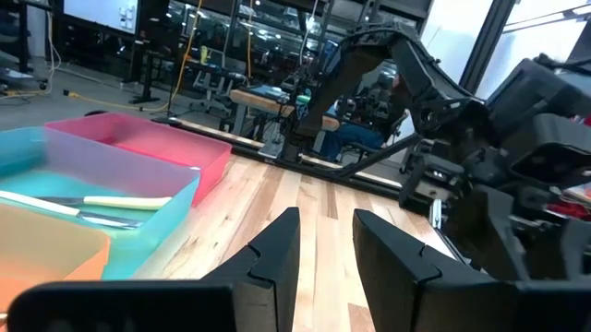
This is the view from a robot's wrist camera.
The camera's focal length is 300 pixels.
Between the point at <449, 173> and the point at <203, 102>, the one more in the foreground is the point at <449, 173>.
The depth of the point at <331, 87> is 0.637 m.
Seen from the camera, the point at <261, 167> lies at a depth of 0.733 m.
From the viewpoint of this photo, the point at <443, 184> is 0.259 m away.
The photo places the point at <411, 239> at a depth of 0.078 m.
